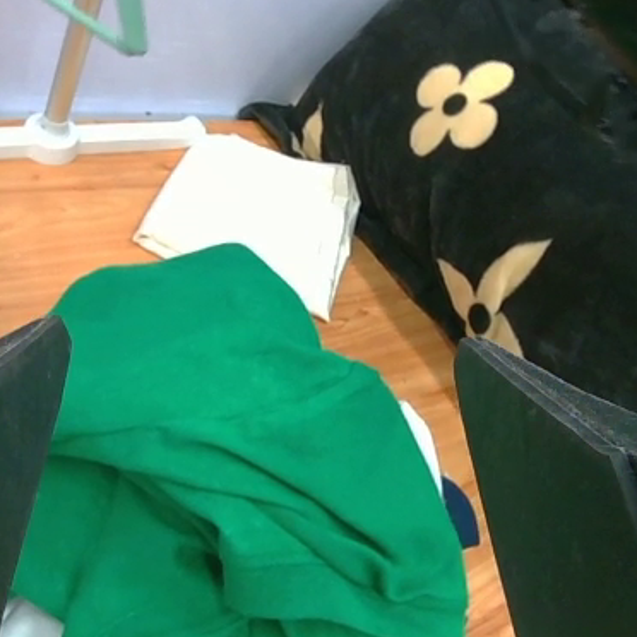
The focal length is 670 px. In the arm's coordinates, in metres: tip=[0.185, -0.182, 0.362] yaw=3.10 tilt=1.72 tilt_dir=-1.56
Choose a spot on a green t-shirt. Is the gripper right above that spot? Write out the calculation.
Green t-shirt: at (240, 495)
Going straight down, the gripper lands at: (114, 616)
Offset right in the picture ~ 0.029 m
Offset up in the picture ~ 0.026 m
Picture right, in the arm's axes = (cos(yaw), sin(yaw)) = (cos(3.10), sin(3.10)) = (-0.999, 0.042)
Picture up, in the arm's axes = (-sin(yaw), cos(yaw)) = (-0.042, -0.999)
Move = offset right * picture right + offset up * picture up = 0.029 * (-0.999, 0.042) + 0.026 * (-0.042, -0.999) = (-0.030, -0.025) m
New position = tip + move = (0.185, -0.182) + (-0.030, -0.025) = (0.155, -0.207) m
Length of the move = sqrt((-0.030)**2 + (-0.025)**2) = 0.039 m
Lined up (within 0.02 m)? 0.039 >= 0.02, so no
